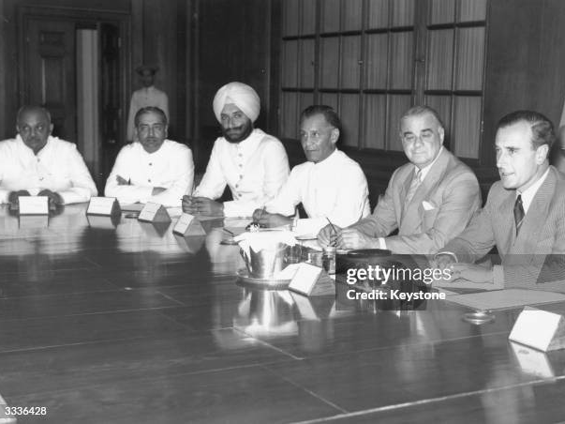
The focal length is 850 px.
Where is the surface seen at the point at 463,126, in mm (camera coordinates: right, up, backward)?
(1225, 581, -5728)

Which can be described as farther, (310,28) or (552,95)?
(310,28)

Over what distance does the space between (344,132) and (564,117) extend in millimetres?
2383

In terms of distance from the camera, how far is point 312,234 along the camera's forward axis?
11.8 feet

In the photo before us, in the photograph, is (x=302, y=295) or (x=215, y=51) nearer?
(x=302, y=295)

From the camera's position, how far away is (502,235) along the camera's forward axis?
2.91m

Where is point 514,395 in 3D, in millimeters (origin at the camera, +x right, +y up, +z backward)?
(444, -350, -1616)

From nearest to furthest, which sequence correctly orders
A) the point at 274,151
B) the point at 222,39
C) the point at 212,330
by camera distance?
the point at 212,330 < the point at 274,151 < the point at 222,39

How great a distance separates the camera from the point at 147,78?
8987 millimetres

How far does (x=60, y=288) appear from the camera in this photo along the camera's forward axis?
2.58 m

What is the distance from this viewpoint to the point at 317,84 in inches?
282

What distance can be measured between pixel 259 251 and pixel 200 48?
6.57 metres

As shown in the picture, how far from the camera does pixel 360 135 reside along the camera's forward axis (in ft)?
22.0

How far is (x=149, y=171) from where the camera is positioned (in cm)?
518

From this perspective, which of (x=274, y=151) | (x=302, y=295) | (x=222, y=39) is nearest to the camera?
(x=302, y=295)

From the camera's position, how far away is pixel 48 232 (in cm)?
373

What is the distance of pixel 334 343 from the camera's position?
77.4 inches

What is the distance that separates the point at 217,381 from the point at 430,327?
25.6 inches

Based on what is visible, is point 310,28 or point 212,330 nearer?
point 212,330

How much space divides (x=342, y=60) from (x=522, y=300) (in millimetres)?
4755

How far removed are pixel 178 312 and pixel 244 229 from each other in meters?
1.54

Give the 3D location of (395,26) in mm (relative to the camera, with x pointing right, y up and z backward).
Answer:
(837, 1366, -6245)

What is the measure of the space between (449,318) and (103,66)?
8084 millimetres
